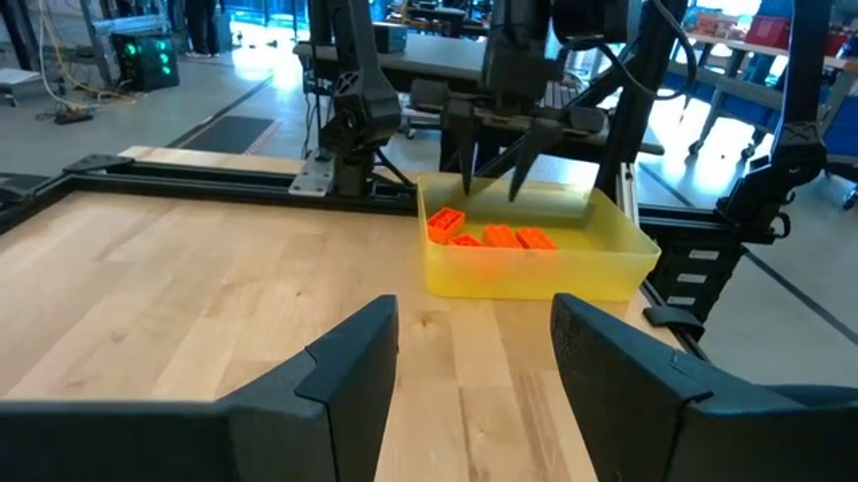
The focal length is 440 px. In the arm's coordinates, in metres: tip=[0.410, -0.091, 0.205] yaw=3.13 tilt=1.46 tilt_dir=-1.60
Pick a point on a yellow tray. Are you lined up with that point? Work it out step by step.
Yellow tray: pixel (597, 268)
Spot straight below the gripper: below the picture
Offset right in the picture ≈ 0.176 m
Offset up in the picture ≈ 0.303 m
Picture right, in the arm's axes = (cos(yaw), sin(yaw)) = (cos(3.13), sin(3.13)) = (-1.000, 0.012)
Picture up, in the arm's axes = (-sin(yaw), cos(yaw)) = (-0.012, -1.000)
Move = offset right × picture right + offset up × picture up = 0.176 × (-1.000, 0.012) + 0.303 × (-0.012, -1.000) = (-0.180, -0.301) m
Target = tip + move = (0.410, -0.091) + (-0.180, -0.301) = (0.230, -0.392) m
Distance to move = √((-0.180)² + (-0.301)²) = 0.351 m
Lined up (within 0.02 m)? 0.351 ≥ 0.02, so no
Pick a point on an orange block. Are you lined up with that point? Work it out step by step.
Orange block: pixel (445, 222)
Spot straight below the gripper: below the picture
Offset right in the picture ≈ 0.022 m
Offset up in the picture ≈ 0.414 m
Picture right, in the arm's axes = (cos(yaw), sin(yaw)) = (cos(3.13), sin(3.13)) = (-1.000, 0.012)
Picture up, in the arm's axes = (-sin(yaw), cos(yaw)) = (-0.012, -1.000)
Move = offset right × picture right + offset up × picture up = 0.022 × (-1.000, 0.012) + 0.414 × (-0.012, -1.000) = (-0.027, -0.414) m
Target = tip + move = (0.410, -0.091) + (-0.027, -0.414) = (0.383, -0.505) m
Distance to move = √((-0.027)² + (-0.414)²) = 0.415 m
Lined up (within 0.02 m)? 0.415 ≥ 0.02, so no
